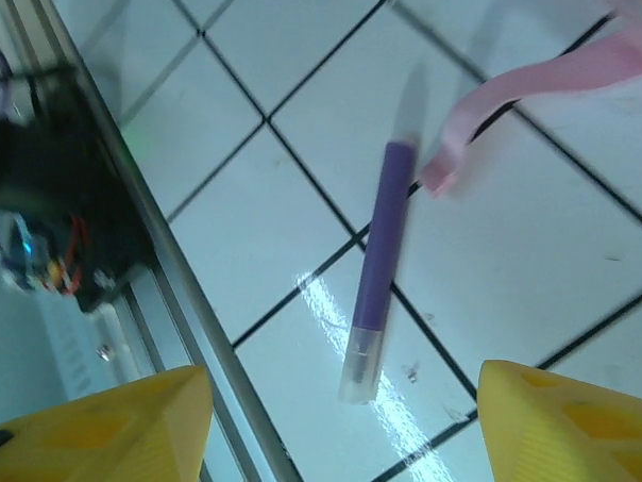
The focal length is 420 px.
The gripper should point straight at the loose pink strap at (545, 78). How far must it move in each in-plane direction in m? Right 0.097 meters, up 0.049 meters
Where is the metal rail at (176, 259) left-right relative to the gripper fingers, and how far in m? Left 0.105 meters
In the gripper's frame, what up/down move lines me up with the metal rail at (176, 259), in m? Down 0.067 meters
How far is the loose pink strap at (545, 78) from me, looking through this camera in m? 0.194 meters
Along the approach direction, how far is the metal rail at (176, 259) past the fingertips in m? 0.170 meters
